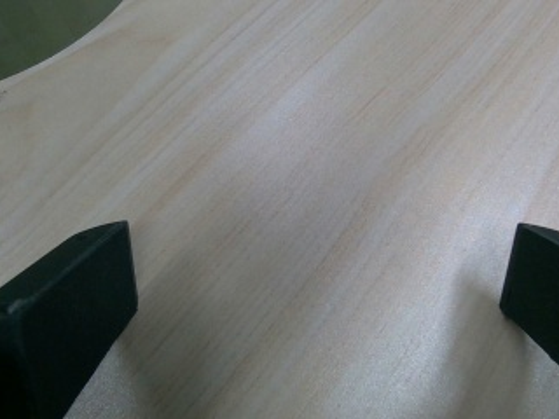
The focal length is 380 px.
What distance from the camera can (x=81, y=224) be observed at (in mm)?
108

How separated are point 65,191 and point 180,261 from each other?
0.043 metres

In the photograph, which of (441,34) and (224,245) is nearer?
(224,245)

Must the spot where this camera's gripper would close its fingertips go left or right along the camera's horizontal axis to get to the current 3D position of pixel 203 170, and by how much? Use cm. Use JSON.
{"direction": "left", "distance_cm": 3.4}

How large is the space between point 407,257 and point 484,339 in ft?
0.088

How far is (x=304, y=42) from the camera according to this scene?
0.461ft

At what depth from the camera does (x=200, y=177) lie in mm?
115

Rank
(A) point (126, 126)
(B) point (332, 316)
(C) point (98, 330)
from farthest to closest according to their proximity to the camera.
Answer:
(A) point (126, 126) → (B) point (332, 316) → (C) point (98, 330)

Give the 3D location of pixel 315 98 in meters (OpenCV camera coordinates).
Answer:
(0.012, -0.038, 0.128)

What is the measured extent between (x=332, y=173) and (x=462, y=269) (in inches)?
1.77

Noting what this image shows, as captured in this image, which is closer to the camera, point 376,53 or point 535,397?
point 535,397

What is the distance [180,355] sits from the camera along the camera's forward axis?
0.092 meters

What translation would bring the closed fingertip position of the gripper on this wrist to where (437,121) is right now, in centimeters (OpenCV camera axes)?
(4.1, -3.7, 1.0)

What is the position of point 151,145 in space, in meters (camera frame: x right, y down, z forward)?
(-0.040, -0.020, 0.120)

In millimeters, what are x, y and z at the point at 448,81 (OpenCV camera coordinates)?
(59, -45, 132)

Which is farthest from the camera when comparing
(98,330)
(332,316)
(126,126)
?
(126,126)

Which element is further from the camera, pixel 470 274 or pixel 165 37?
pixel 165 37

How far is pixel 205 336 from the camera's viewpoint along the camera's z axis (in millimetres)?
94

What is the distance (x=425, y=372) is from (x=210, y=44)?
12.7 centimetres

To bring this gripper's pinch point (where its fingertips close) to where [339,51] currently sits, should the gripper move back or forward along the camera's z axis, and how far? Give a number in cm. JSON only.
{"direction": "forward", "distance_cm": 2.5}

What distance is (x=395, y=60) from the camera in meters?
0.137

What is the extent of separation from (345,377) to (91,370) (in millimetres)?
55

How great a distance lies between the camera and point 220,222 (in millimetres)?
108

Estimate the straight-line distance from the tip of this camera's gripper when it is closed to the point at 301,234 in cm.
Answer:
0.9

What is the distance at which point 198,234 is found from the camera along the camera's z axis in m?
0.106

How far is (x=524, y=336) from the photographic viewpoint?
0.305 feet

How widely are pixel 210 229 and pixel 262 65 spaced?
65 millimetres
